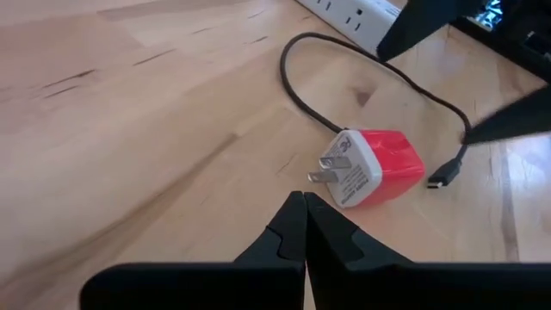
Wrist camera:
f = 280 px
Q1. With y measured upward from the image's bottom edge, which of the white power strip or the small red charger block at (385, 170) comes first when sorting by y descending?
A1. the white power strip

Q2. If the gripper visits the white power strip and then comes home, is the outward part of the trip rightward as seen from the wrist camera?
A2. yes

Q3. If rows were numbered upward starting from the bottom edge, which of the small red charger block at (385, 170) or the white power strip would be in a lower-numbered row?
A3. the small red charger block

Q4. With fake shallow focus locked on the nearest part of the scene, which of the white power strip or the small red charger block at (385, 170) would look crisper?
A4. the small red charger block

